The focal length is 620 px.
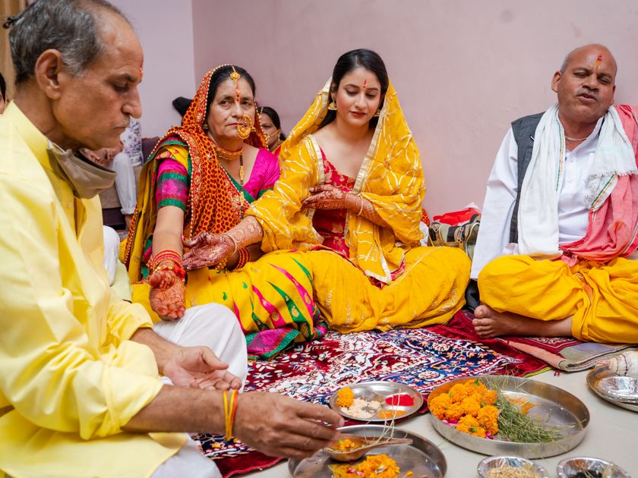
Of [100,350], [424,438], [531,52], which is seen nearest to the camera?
[100,350]

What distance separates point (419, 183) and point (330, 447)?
2.31 m

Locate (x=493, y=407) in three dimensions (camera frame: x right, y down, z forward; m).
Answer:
(0.65, 0.63, 2.33)

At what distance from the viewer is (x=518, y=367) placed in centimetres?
307

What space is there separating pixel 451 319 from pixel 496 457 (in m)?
1.80

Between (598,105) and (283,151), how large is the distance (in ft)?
6.24

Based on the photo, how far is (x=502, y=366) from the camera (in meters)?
3.08

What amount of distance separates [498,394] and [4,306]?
189 cm

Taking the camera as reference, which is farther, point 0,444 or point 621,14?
point 621,14

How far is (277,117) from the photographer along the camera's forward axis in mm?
6224

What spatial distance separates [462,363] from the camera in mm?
3136

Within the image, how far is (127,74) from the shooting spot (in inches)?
63.6

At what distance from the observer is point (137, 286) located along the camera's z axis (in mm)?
3187

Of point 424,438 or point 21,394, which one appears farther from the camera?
point 424,438

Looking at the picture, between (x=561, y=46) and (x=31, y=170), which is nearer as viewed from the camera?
(x=31, y=170)

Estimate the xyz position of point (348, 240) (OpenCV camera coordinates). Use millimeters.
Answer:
(185, 7, 3925)

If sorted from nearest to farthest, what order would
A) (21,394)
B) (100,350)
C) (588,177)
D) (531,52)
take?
1. (21,394)
2. (100,350)
3. (588,177)
4. (531,52)

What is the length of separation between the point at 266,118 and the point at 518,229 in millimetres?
2976

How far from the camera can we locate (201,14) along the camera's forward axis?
760 cm

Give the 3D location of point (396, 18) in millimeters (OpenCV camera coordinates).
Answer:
(637, -1807, 5048)

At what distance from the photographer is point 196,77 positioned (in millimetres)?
7935

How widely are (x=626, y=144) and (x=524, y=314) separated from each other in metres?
1.17

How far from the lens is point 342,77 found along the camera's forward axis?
12.6 ft
